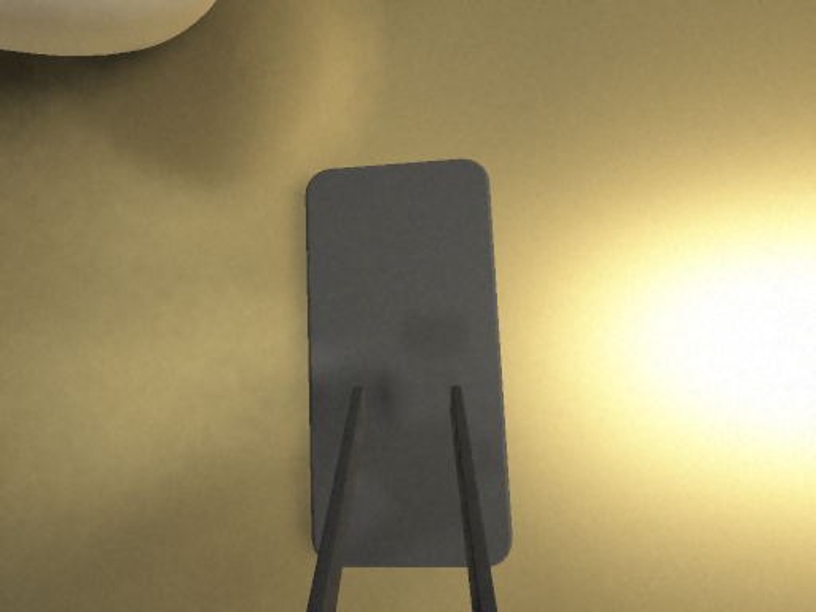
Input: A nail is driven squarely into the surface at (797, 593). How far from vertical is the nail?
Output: Around 0 deg
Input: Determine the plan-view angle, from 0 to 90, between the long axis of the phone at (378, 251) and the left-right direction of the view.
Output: Around 88 deg
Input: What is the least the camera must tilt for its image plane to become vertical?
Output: Around 84 deg
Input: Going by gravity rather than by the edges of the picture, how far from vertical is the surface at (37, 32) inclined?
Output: Around 25 deg
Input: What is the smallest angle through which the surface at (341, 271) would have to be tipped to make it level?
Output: Around 0 deg
